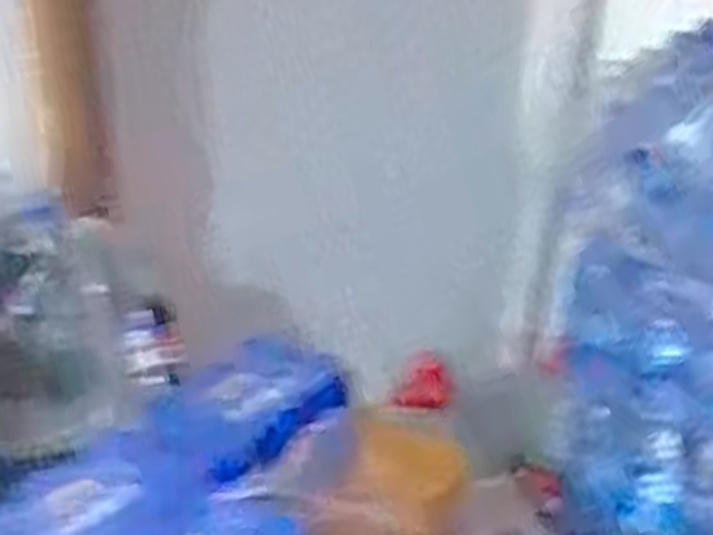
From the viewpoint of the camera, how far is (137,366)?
49.56 inches

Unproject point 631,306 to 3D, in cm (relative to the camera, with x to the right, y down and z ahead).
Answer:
(37.2, 5.3, 160.9)

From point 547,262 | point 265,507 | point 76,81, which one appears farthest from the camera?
point 547,262

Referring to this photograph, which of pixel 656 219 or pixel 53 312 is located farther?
pixel 656 219

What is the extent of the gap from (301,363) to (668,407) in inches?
27.14

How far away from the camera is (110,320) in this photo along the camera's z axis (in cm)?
121.6

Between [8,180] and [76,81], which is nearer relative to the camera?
[76,81]

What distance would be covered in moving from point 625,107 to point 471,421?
0.537m

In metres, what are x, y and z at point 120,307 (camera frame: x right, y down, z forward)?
(-0.239, 0.041, 1.227)

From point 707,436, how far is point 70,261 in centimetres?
85.9

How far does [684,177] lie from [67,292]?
0.779 m

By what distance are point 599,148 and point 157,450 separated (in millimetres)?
802

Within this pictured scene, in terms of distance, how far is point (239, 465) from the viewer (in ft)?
3.284

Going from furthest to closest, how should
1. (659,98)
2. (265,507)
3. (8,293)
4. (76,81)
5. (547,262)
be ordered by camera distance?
(547,262) → (659,98) → (8,293) → (76,81) → (265,507)

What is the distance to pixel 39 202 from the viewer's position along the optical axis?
1.197m

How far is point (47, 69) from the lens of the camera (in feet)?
3.319

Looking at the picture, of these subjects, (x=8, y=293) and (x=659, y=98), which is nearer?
(x=8, y=293)

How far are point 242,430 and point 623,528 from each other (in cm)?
79.2

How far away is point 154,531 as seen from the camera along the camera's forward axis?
3.096 ft

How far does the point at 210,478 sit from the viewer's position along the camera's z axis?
996mm

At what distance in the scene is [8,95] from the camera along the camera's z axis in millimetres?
1060

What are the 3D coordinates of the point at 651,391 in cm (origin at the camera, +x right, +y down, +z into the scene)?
(40.0, 16.8, 160.5)

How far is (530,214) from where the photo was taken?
5.684 feet
